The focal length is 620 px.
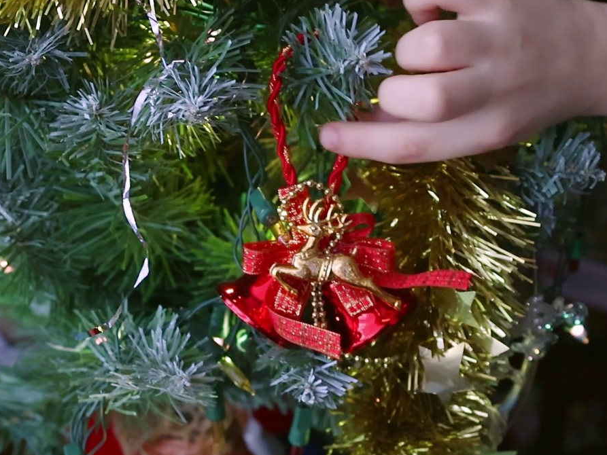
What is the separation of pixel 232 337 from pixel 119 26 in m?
0.23

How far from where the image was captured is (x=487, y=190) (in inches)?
15.9

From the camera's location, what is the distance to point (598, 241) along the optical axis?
3.29ft

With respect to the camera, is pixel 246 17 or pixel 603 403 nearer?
pixel 246 17

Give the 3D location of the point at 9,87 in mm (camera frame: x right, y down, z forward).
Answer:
(-182, -87, 369)

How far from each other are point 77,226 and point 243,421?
8.8 inches

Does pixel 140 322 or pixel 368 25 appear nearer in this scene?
pixel 368 25

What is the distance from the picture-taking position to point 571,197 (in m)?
0.52

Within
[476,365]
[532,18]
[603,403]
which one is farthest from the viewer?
[603,403]

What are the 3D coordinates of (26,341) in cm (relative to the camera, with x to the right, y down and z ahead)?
(-36, 15, 79)

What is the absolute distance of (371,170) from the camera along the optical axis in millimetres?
426

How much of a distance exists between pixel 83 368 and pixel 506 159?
0.34 metres

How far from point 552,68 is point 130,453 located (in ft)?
1.39

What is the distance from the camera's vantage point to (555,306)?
1.65 ft

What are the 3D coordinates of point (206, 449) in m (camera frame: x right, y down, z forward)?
(-0.08, 0.18, 0.50)

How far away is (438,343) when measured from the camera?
411 millimetres

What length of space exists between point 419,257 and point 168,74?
0.66 ft

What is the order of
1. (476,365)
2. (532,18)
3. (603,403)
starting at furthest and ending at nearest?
1. (603,403)
2. (476,365)
3. (532,18)

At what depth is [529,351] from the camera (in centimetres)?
51

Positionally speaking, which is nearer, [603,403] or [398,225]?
[398,225]

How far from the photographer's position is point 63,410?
535 millimetres

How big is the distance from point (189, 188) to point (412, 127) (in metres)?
0.19

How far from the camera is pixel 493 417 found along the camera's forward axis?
18.7 inches
